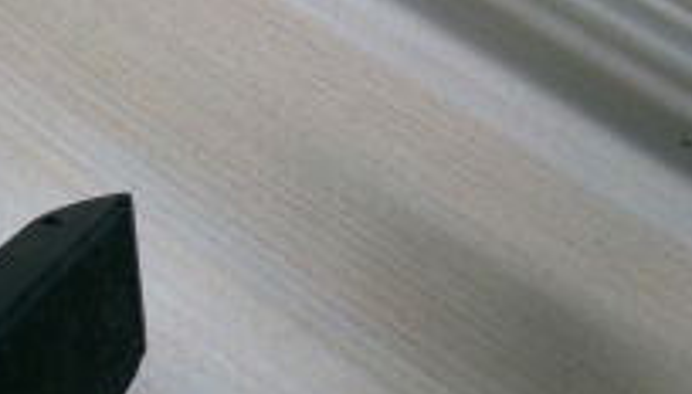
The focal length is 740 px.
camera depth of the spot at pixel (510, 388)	0.139 meters
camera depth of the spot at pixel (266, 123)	0.156 meters
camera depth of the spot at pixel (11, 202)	0.166 meters
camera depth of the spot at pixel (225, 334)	0.152 meters
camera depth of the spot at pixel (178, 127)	0.160 meters
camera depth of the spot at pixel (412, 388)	0.143 meters
